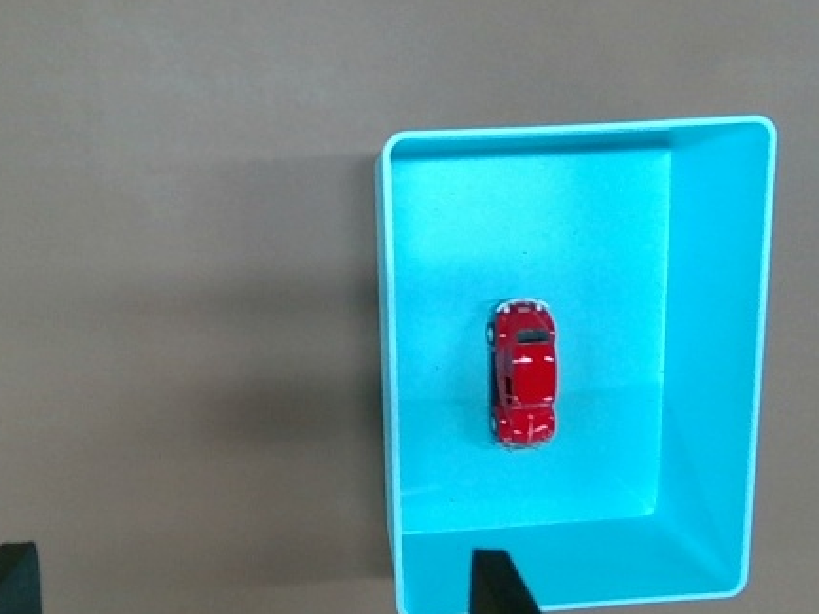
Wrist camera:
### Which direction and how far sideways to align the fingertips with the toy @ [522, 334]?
16.5 cm right, approximately.

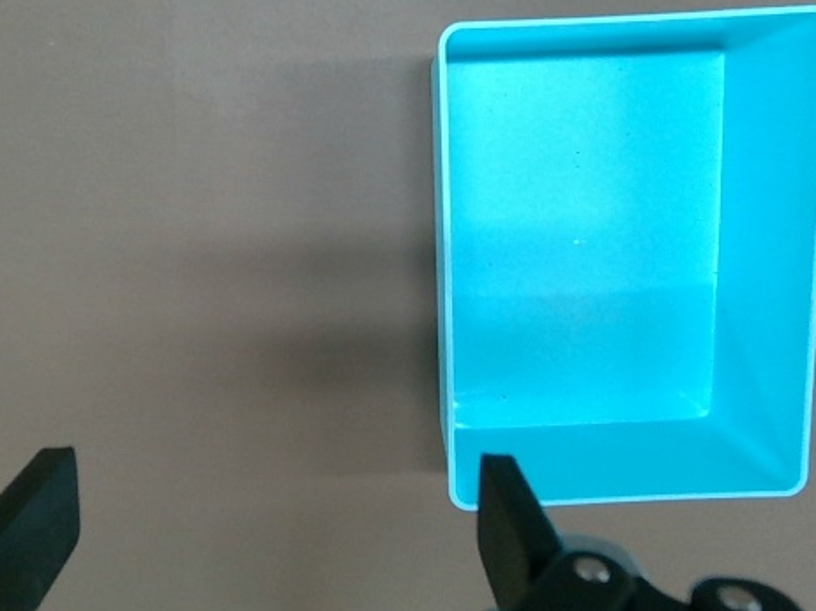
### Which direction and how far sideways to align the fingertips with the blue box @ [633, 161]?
24.6 cm right, approximately.

